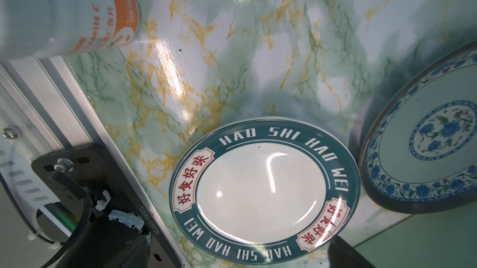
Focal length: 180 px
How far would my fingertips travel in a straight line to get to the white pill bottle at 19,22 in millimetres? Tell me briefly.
About 116 millimeters straight-line.
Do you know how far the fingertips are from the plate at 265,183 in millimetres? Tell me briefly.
Close to 103 millimeters.
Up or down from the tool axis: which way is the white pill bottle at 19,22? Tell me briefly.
It's up.
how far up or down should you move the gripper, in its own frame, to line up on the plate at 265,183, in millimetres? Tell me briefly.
It's 35 millimeters down in the gripper's frame.
